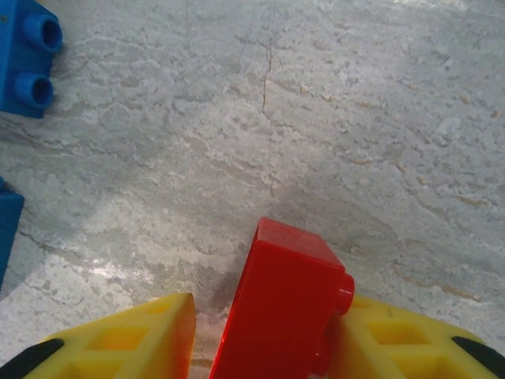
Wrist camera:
- Could you estimate how far the studded red brick at (284, 300) is from the camera?
A: 2 in
B: 1 in
C: 5 in
D: 3 in
- D
